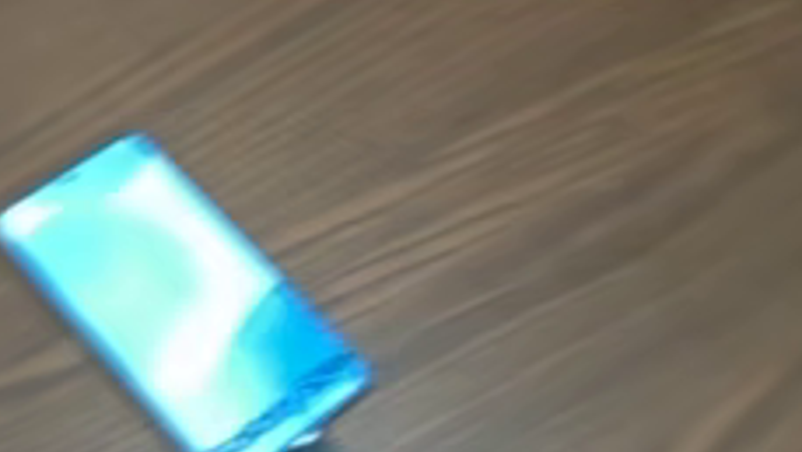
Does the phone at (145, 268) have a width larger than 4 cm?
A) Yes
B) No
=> A
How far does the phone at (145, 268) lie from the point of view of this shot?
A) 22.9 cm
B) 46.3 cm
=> B
